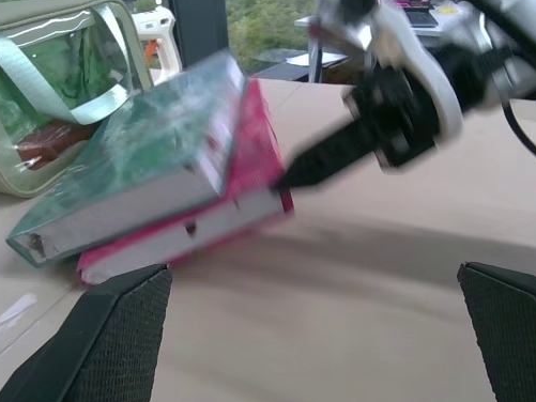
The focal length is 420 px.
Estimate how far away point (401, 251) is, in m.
0.315
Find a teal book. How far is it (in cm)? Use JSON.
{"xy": [154, 163], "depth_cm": 27.3}
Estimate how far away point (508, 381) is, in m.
0.079
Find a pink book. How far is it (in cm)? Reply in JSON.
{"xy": [247, 205], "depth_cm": 27.2}
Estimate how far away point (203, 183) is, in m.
0.257
